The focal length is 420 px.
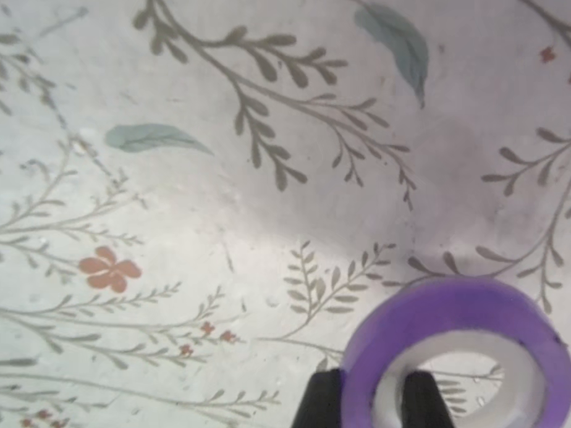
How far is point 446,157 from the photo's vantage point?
0.355ft

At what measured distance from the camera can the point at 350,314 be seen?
13.4 cm

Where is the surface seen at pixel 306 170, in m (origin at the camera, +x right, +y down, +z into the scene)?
(0.006, -0.011, 0.113)

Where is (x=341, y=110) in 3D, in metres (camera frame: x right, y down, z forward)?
(0.015, -0.025, 0.105)

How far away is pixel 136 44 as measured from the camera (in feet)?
0.33

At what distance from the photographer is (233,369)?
0.14m

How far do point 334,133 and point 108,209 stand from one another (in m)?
0.06

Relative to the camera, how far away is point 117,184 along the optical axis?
0.12m

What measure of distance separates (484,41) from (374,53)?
0.093 feet

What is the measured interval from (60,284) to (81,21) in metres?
0.07

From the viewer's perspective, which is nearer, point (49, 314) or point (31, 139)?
point (31, 139)

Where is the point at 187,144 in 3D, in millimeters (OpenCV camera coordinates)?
(-24, -17, 112)

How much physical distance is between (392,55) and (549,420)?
8.9 centimetres

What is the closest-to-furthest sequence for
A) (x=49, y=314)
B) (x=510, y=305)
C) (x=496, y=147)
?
(x=510, y=305) < (x=496, y=147) < (x=49, y=314)

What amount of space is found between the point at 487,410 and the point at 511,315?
0.099 ft

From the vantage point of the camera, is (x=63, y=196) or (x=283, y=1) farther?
(x=63, y=196)

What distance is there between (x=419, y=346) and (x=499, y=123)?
5.9cm

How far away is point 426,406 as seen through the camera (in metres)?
0.08

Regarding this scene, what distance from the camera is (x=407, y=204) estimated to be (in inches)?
4.54

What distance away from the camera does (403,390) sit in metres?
0.09

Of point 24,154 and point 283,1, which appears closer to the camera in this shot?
point 283,1

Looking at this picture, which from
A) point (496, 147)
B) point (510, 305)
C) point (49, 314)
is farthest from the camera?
point (49, 314)

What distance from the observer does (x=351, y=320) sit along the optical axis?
13.5 cm
